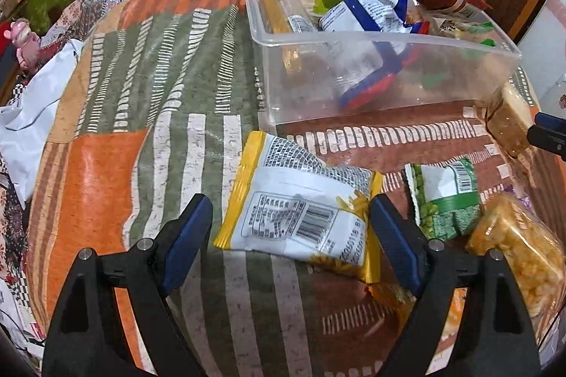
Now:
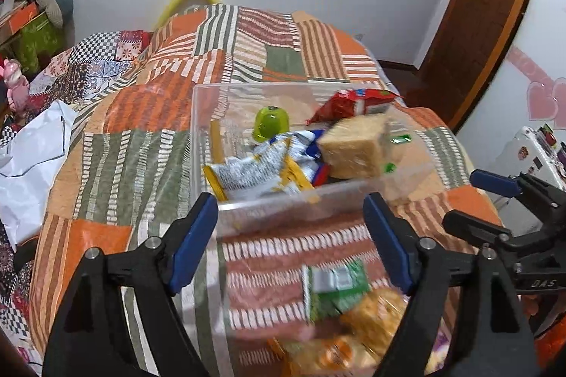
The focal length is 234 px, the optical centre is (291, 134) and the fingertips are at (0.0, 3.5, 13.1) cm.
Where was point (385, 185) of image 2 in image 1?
[485, 61]
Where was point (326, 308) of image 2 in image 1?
[444, 225]
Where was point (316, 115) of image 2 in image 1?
out of view
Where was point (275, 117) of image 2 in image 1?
out of view
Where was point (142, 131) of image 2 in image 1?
[169, 14]
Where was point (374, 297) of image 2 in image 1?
[505, 204]
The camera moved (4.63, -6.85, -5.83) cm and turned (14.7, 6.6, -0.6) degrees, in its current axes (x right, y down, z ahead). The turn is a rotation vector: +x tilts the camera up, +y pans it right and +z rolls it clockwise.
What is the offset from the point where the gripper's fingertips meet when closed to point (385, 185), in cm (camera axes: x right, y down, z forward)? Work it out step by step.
Match in image 1: (485, 61)
Lens distortion: too large to triangulate
Depth ≈ 22.2 cm
Right of the camera ≈ 9.6 cm
Down from the camera ≈ 5.2 cm
Offset = (right, down, depth) - fingertips = (9.6, 5.2, 22.2) - (0.0, 3.5, 13.1) = (9.6, 1.7, 9.1) cm
Between the fingers? no
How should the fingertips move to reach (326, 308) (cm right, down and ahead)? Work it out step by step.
Match in image 1: (444, 225)
Lens distortion: too large to triangulate
Depth ≈ 15.9 cm
Right of the camera ≈ 3.0 cm
Down from the camera ≈ 15.1 cm
Offset = (right, down, depth) - fingertips = (3.0, 15.1, 15.9) - (0.0, 3.5, 13.1) = (3.0, 11.6, 2.8) cm
Between the fingers? no
